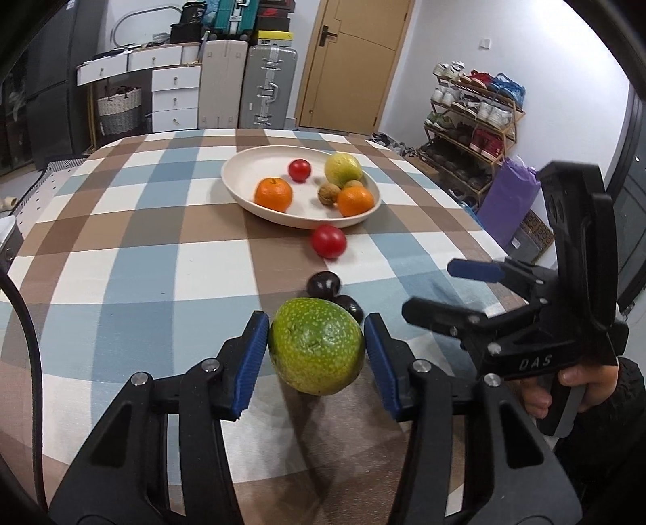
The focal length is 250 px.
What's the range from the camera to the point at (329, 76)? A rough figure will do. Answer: about 211 cm
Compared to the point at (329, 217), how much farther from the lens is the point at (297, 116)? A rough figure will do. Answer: about 207 cm
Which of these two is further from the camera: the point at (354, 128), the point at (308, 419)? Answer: the point at (354, 128)
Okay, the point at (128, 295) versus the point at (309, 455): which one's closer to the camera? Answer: the point at (309, 455)
